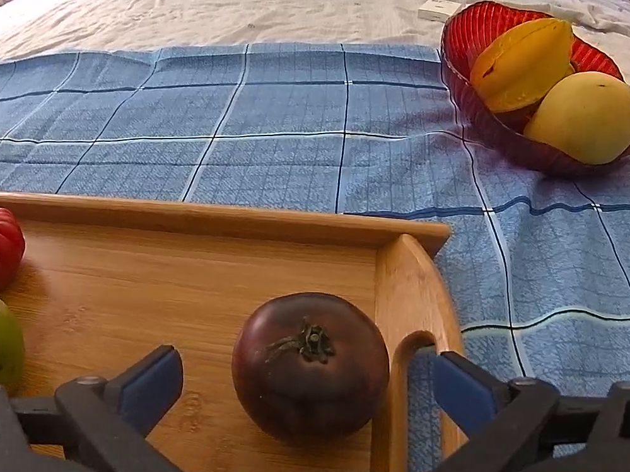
Input: What does the dark tomato at (309, 363) measure across?
Options: 15.4 centimetres | 9.8 centimetres | 6.3 centimetres | 4.0 centimetres
Output: 6.3 centimetres
Input: Guess how far the wooden tray at (113, 280) is from the lens.
Options: 65.2 centimetres | 104.1 centimetres | 25.6 centimetres | 40.9 centimetres
Output: 25.6 centimetres
Input: I need the actual distance from the wooden tray at (113, 280) to the dark tomato at (309, 363), not the on-screen one.
Options: 48.3 centimetres | 26.2 centimetres | 14.3 centimetres | 7.8 centimetres
Output: 14.3 centimetres
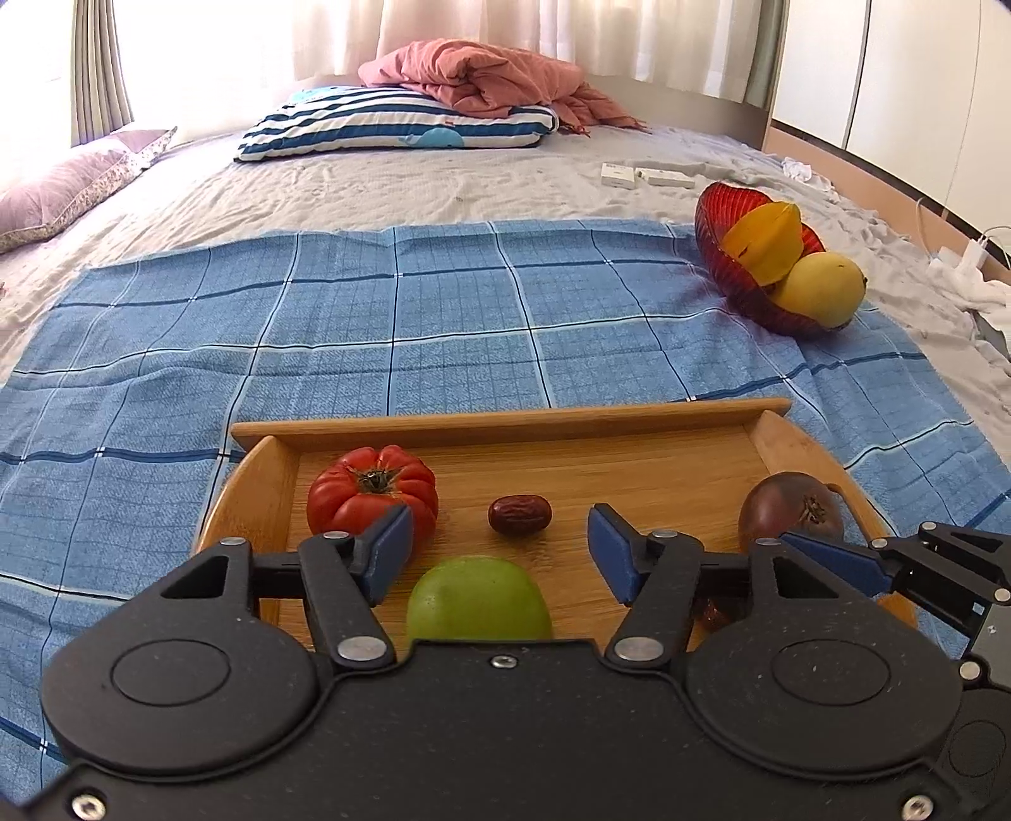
Input: Guess how far the red tomato at (363, 483) is from the lens.
Options: 42.3 centimetres | 14.1 centimetres | 29.3 centimetres | 20.4 centimetres
Output: 20.4 centimetres
Input: I need the actual distance from the brown date at (510, 514) to the wooden tray at (682, 466), not the on-screen one.
Options: 19.4 centimetres | 11.9 centimetres
Output: 11.9 centimetres
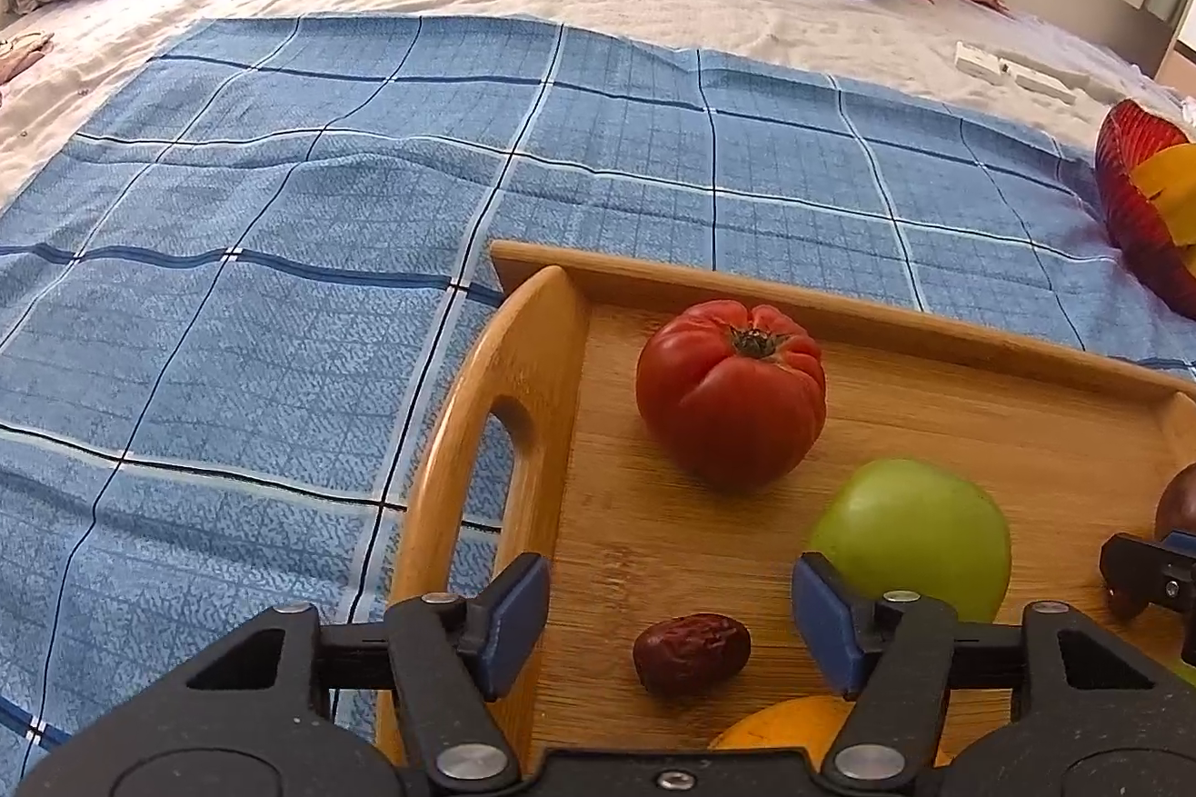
Input: Guess how far the red tomato at (731, 383) is from the lens.
Options: 19.4 centimetres | 9.1 centimetres | 4.3 centimetres | 2.0 centimetres
Output: 19.4 centimetres
Input: I need the actual distance from the wooden tray at (1074, 441) to the brown date at (685, 654), not the on-screen one.
Options: 21.2 centimetres | 41.8 centimetres
Output: 21.2 centimetres
